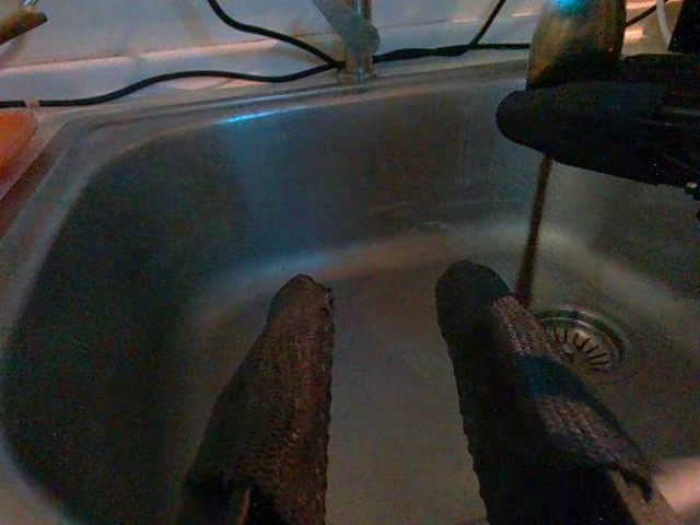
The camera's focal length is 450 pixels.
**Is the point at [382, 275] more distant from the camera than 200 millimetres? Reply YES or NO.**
YES.

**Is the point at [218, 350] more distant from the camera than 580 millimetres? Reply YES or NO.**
NO.

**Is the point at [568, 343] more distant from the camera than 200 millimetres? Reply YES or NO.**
YES.

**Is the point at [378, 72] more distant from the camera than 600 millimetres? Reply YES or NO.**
NO.

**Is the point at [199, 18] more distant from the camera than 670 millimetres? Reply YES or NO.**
NO.

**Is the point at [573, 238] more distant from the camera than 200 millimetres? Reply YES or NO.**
YES.

